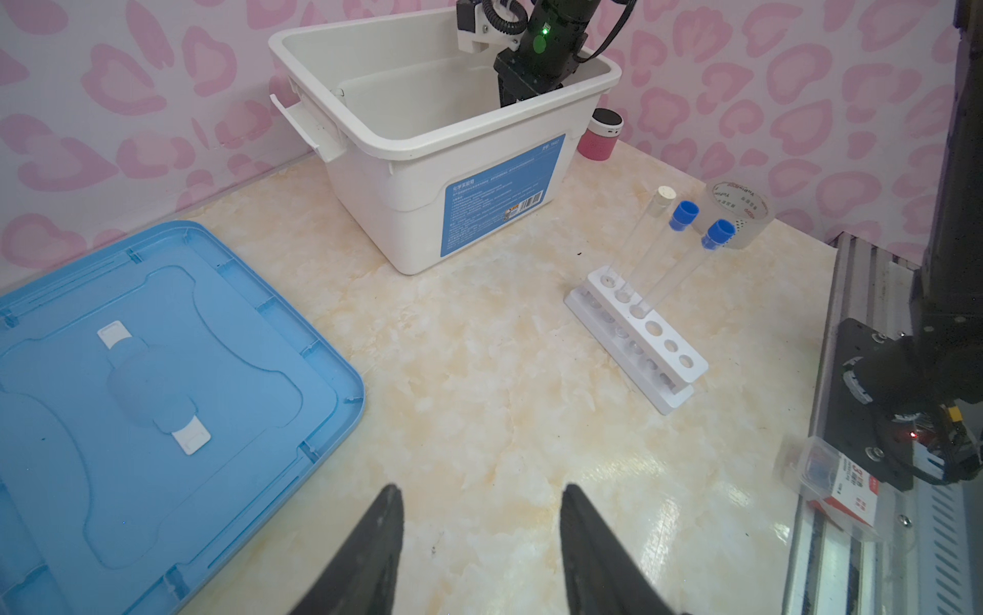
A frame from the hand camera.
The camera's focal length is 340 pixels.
- Would you say the blue lid or the white bin @ (425, 176) is farther from the gripper's fingertips?
Options: the blue lid | the white bin
- the blue lid
- The white holed rack @ (672, 367) is the destination. Which way should the blue lid be pushed: left or right?
Options: left | right
- right
- To drag the white bin @ (425, 176) across to the white holed rack @ (672, 367), does it go up or down in the image?
Options: up | down
- down
